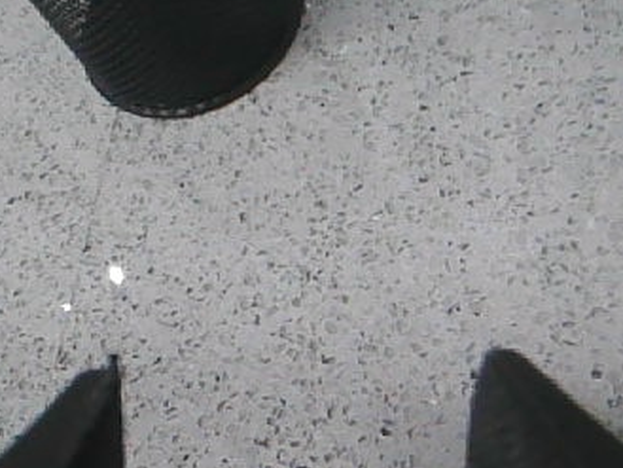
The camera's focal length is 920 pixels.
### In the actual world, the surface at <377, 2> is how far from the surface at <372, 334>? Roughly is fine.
11 centimetres

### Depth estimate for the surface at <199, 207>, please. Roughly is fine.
29 centimetres

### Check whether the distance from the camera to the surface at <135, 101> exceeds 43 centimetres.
no

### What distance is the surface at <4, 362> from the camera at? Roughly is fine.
28 centimetres

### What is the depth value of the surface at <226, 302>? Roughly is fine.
27 centimetres

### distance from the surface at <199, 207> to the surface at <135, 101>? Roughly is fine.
4 centimetres

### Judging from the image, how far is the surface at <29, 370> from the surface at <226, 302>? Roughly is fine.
6 centimetres

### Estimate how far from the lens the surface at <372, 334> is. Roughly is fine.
26 centimetres

